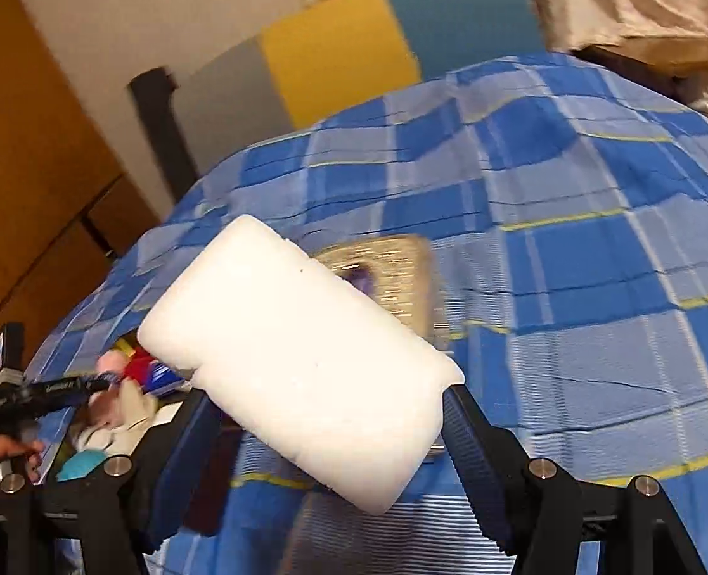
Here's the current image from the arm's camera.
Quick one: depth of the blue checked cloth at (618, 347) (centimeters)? 27.4 centimeters.
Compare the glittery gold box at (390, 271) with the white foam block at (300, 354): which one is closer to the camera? The white foam block.
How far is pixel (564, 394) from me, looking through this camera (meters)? 0.268 meters.
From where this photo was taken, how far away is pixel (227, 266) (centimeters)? 11.1 centimeters.
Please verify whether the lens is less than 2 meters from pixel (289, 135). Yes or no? Yes.
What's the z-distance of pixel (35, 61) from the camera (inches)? 37.8 inches.
